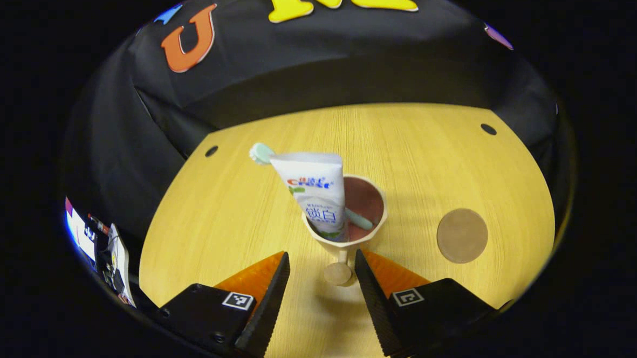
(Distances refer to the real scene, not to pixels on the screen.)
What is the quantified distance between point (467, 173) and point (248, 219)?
36.3cm

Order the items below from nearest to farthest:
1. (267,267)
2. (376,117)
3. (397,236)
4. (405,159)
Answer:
(267,267), (397,236), (405,159), (376,117)

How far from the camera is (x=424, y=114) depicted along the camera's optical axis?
1.064ft

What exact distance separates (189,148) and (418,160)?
0.781 m

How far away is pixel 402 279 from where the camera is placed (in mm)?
79

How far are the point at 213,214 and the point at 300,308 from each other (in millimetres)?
237

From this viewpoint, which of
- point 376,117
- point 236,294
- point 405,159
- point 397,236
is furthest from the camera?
point 376,117

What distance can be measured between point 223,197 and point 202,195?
7.7 cm

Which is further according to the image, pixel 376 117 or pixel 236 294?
pixel 376 117

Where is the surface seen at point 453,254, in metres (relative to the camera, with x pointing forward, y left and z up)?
(0.138, -0.160, -0.101)

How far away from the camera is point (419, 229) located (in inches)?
6.89

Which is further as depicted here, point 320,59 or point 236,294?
point 320,59

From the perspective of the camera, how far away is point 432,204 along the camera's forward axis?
190 millimetres

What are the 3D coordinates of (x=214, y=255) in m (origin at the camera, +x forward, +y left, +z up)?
(0.214, 0.168, -0.138)

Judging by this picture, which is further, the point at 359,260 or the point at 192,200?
the point at 192,200

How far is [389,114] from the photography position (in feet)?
1.135

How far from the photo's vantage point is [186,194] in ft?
1.121

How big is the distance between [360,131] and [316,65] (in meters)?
0.182

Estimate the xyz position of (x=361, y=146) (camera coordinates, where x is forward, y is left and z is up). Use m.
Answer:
(0.294, -0.076, 0.065)

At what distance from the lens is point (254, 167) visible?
0.330m

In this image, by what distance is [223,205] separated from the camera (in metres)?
0.282

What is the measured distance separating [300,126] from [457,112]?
1.355 feet

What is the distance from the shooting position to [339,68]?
278 mm
